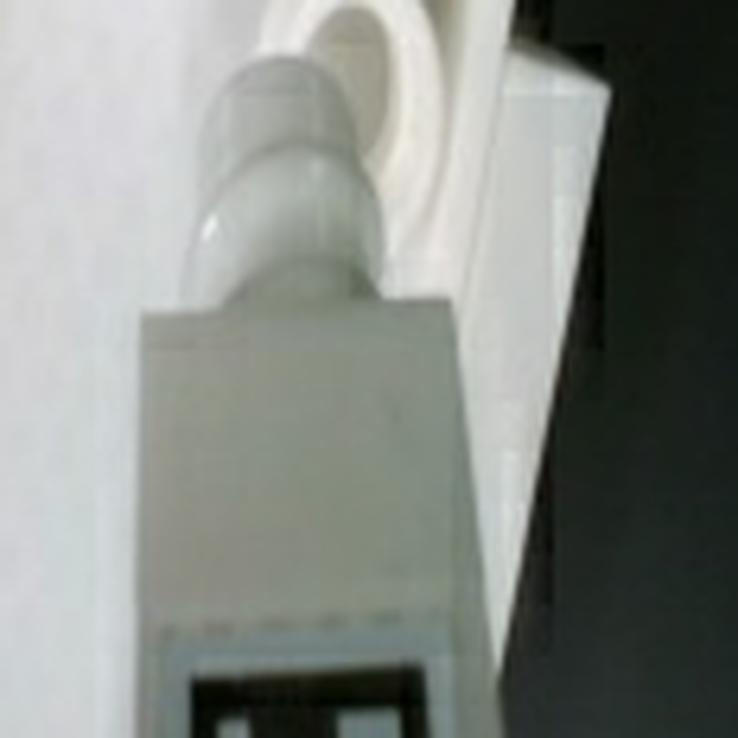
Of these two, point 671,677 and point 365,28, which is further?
point 671,677

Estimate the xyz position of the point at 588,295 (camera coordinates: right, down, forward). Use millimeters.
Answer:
(50, -9, 237)

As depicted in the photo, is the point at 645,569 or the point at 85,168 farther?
the point at 645,569

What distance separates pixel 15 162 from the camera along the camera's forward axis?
0.672 feet

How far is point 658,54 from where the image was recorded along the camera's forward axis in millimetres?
231

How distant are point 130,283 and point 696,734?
6.18 inches

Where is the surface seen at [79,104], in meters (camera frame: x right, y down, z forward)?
(-0.060, -0.031, 0.206)

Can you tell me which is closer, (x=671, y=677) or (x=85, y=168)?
(x=85, y=168)

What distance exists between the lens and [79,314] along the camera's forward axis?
0.698 ft

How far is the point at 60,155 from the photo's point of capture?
0.21 m

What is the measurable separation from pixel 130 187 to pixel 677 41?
0.394 feet

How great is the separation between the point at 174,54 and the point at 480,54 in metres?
0.06

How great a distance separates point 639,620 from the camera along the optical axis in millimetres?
255

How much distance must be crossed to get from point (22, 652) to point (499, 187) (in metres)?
0.12

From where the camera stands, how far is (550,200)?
0.21 meters

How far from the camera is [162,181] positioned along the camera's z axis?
0.21m

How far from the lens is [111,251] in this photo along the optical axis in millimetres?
212
